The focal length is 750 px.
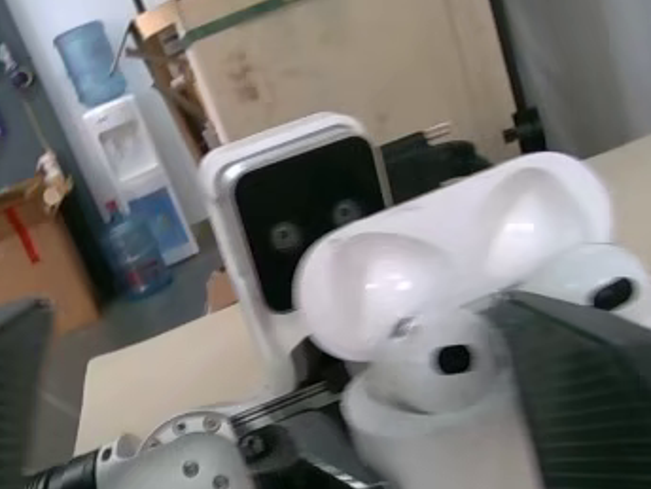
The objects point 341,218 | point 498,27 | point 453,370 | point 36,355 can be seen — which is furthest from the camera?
point 498,27

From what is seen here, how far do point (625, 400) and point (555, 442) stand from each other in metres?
0.015

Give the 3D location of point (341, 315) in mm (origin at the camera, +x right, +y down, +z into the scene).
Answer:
(2, 12, 124)

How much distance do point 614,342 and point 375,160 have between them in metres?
0.144

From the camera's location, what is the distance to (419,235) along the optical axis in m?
0.124

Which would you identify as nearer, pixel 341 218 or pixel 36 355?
pixel 36 355

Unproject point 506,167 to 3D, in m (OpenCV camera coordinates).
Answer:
(0.030, -0.013, 0.131)

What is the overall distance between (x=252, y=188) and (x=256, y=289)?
1.10 inches

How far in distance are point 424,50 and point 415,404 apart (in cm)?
90.8

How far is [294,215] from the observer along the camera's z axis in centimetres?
21.1

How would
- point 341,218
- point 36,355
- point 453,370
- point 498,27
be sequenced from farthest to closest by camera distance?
point 498,27 > point 341,218 > point 453,370 > point 36,355

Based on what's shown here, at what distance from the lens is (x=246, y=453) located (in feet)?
0.610

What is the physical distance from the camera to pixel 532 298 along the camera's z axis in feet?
0.325

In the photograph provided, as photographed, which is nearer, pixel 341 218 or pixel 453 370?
pixel 453 370

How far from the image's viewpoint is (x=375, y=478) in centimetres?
13.7

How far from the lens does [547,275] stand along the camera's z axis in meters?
0.122

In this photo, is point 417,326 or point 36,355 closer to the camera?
point 36,355

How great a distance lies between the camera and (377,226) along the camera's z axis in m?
0.125

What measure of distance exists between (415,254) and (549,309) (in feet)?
0.108

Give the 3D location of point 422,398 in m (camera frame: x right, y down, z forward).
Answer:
(0.015, 0.025, 0.120)

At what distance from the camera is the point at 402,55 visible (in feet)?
3.203

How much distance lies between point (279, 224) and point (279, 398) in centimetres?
4.8

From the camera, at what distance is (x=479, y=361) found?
4.48 inches
